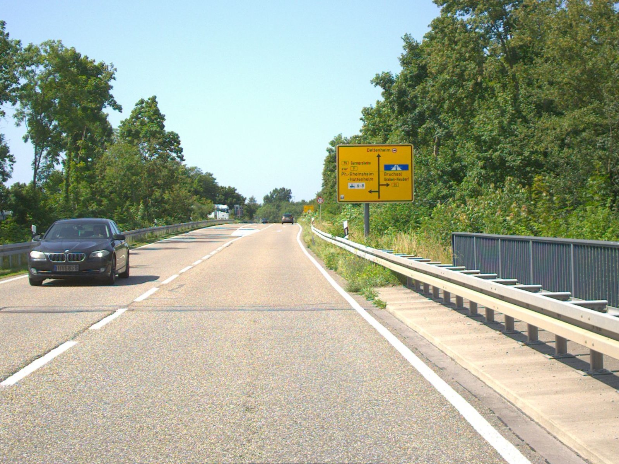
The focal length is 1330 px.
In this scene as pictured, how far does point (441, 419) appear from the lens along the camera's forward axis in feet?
30.9

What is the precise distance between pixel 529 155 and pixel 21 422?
30.9 meters

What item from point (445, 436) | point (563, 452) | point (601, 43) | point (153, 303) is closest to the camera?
point (563, 452)

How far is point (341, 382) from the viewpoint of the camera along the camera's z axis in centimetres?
1160

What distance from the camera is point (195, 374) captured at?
1217 cm

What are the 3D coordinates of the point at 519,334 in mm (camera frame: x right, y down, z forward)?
(2345, 1140, 14853)

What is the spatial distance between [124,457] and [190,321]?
10.3 metres

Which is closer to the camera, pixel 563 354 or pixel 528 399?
pixel 528 399

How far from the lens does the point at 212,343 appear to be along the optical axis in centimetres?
1499

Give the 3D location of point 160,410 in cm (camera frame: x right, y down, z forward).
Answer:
(-113, 134, 1003)

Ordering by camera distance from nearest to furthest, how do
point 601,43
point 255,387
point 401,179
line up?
point 255,387 → point 601,43 → point 401,179

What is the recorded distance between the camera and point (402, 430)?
900cm

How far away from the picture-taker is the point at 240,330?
1665 centimetres

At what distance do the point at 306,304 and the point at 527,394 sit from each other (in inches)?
464

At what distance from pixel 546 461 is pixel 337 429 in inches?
65.4

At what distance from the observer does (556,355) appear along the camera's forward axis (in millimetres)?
12518

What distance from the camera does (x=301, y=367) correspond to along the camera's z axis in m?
12.7

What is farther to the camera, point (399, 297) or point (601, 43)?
point (601, 43)

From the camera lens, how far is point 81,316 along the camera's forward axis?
18.9 m

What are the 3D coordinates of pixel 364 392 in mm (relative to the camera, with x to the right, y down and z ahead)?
(453, 1310, 10923)

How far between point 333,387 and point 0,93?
172 ft

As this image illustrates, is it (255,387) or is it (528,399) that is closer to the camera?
(528,399)

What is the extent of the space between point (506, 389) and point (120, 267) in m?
19.8
